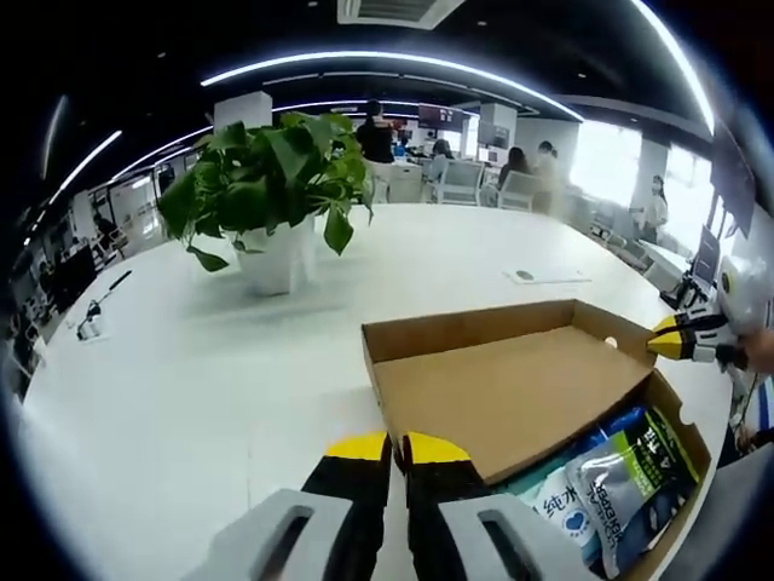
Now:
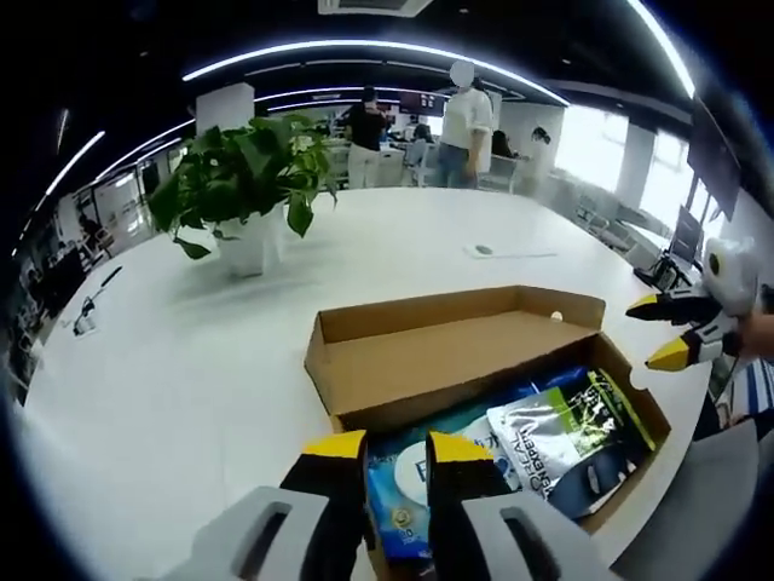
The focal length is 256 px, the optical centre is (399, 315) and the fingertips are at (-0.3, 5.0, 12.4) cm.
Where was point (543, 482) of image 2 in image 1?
[614, 528]
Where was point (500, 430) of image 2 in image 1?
[576, 483]
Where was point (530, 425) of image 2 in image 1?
[602, 475]
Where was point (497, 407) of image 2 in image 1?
[573, 459]
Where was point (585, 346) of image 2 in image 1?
[642, 384]
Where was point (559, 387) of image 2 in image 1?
[624, 431]
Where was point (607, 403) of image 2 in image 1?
[662, 442]
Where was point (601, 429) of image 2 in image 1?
[659, 468]
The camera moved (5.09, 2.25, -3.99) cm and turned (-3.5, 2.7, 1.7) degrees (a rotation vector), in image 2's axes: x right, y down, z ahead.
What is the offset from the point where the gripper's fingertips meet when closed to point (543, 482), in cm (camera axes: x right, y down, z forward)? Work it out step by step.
Match in image 1: (614, 528)
Lens distortion: too large to triangulate
Estimated depth ≈ 13.9 cm
Right of the camera ≈ 10.8 cm
Down from the camera ≈ 12.5 cm
From the fingertips = (right, down, depth) − fingertips = (10.8, 12.5, 13.9) − (-0.3, 5.0, 12.4) = (11.1, 7.5, 1.5) cm
Between the fingers? no
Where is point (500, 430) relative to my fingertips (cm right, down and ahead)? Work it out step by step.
Match in image 1: (576, 483)
Lens distortion: too large to triangulate
Estimated depth ≈ 18.2 cm
Right of the camera ≈ 8.2 cm
Down from the camera ≈ 9.3 cm
From the fingertips = (right, down, depth) − fingertips = (8.2, 9.3, 18.2) − (-0.3, 5.0, 12.4) = (8.5, 4.3, 5.8) cm
Between the fingers? no
